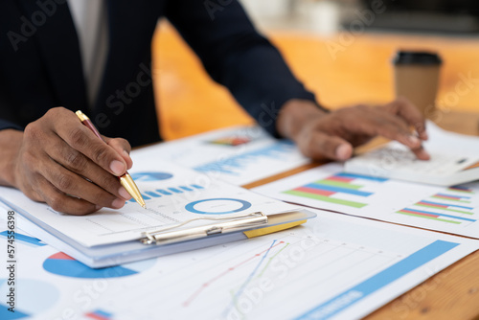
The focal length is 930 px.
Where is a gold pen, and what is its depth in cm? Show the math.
Location: (125, 176)
Edge pixels: (79, 110), (146, 208)
Size in the image = √((146 − 79)² + (208 − 110)²) = 119 px
Physical size ≈ 11.2 cm
Depth = focal length × physical size / size in the image = 930 × 11.2 / 119 = 87.5 cm
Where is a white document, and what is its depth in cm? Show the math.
Location: (233, 153)
Edge pixels: (133, 159), (307, 159)
Size in the image = 307 − 133 = 174 px
Physical size ≈ 22.8 cm
Depth = focal length × physical size / size in the image = 930 × 22.8 / 174 = 121.9 cm
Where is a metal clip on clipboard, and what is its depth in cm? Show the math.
Location: (204, 229)
Edge pixels: (140, 240), (267, 217)
Size in the image = √((267 − 140)² + (240 − 217)²) = 129 px
Physical size ≈ 11.6 cm
Depth = focal length × physical size / size in the image = 930 × 11.6 / 129 = 83.6 cm
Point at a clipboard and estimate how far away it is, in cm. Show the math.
Location: (158, 249)
Edge pixels: (23, 229), (313, 215)
Size in the image = √((313 − 23)² + (229 − 215)²) = 290 px
Physical size ≈ 25.7 cm
Depth = focal length × physical size / size in the image = 930 × 25.7 / 290 = 82.4 cm
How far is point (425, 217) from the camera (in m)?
0.92
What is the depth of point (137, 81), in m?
1.44
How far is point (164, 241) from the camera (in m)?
0.81
